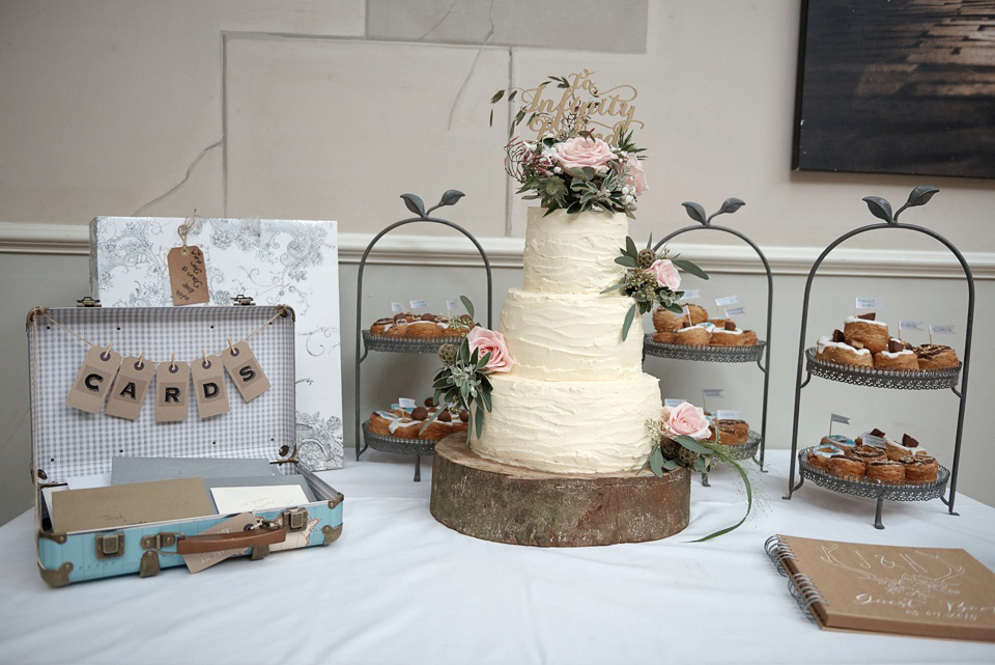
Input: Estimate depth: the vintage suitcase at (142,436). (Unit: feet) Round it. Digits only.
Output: 4
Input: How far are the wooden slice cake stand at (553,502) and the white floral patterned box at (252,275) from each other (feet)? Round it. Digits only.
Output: 2
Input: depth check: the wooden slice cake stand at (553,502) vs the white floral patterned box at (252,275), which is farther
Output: white floral patterned box
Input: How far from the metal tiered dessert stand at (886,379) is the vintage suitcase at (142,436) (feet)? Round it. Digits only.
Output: 3
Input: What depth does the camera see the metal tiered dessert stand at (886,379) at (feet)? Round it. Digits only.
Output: 4
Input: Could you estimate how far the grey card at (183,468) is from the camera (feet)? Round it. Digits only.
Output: 4
